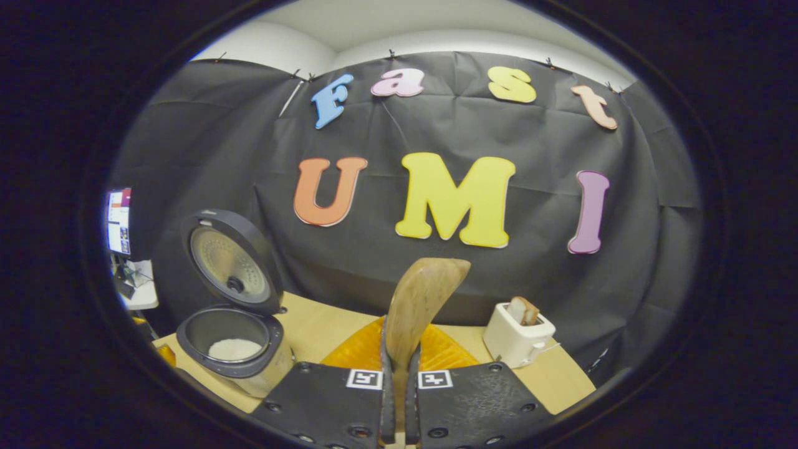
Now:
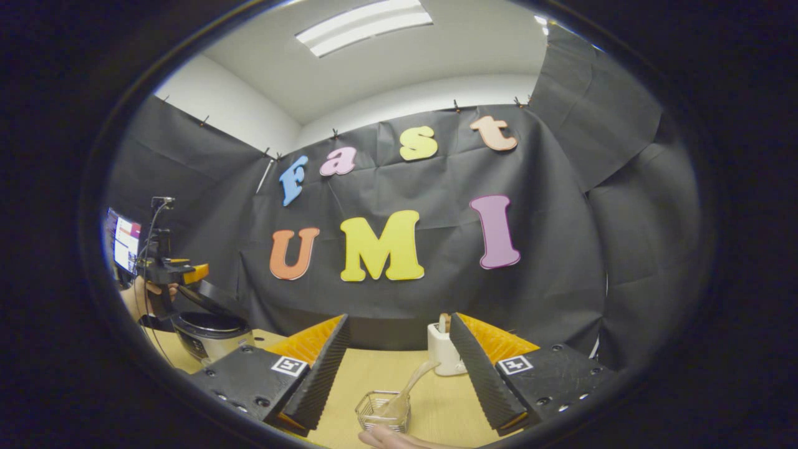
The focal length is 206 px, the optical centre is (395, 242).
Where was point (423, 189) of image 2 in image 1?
[519, 138]
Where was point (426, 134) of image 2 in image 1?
[520, 78]
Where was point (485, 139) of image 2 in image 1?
[588, 108]
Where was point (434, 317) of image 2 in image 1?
[504, 296]
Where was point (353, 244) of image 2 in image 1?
[419, 187]
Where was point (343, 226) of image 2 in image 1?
[405, 160]
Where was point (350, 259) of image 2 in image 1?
[413, 208]
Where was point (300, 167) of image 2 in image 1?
[342, 86]
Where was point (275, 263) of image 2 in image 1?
[302, 202]
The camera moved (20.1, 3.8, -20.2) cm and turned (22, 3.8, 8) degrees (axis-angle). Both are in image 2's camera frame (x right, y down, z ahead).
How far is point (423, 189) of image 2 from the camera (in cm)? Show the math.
Match in image 1: (519, 138)
Lens distortion: too large to triangulate
Depth by eye ≈ 83.4 cm
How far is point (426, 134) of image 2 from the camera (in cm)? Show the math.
Match in image 1: (520, 78)
Lens distortion: too large to triangulate
Depth by eye ≈ 92.2 cm
